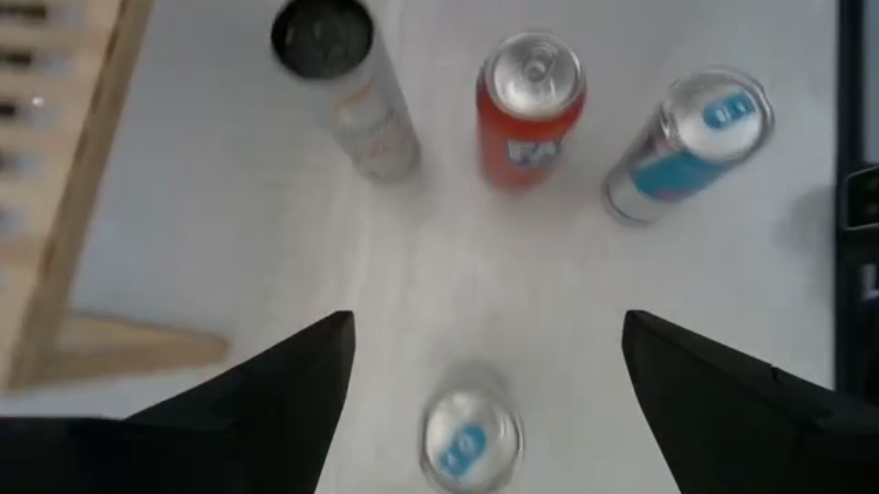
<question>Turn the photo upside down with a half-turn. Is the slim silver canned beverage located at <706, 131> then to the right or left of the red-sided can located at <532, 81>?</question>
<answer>left</answer>
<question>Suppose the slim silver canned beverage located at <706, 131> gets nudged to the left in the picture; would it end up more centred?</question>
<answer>yes</answer>
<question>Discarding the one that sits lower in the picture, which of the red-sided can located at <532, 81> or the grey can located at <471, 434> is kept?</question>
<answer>the red-sided can</answer>
